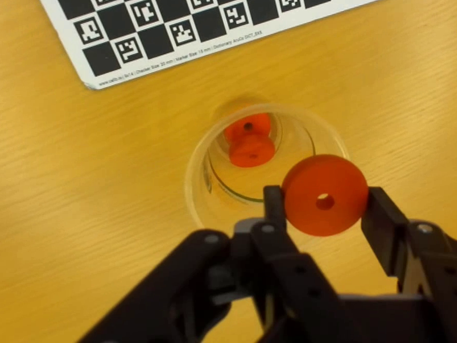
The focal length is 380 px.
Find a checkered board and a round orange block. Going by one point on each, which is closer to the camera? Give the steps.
Checkered board: at (140, 20), depth ≈ 26.2 cm
Round orange block: at (324, 186), depth ≈ 16.0 cm
Depths: 16.0 < 26.2
Closer to the camera: round orange block
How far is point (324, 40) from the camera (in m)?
0.293
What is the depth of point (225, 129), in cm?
27.8
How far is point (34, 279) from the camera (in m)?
0.334
